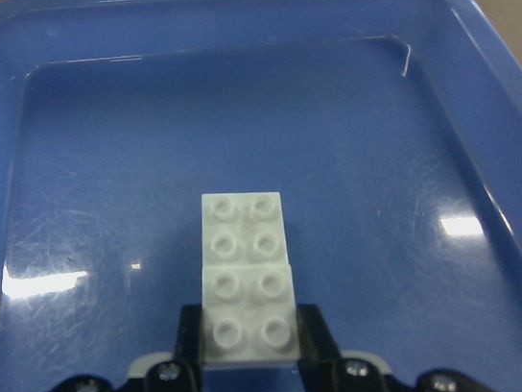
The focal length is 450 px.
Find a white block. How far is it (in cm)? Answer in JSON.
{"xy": [249, 330], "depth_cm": 14.9}
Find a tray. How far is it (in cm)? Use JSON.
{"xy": [356, 94], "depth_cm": 24.0}
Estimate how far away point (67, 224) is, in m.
0.196
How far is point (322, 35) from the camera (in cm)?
26.0
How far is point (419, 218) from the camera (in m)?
0.200
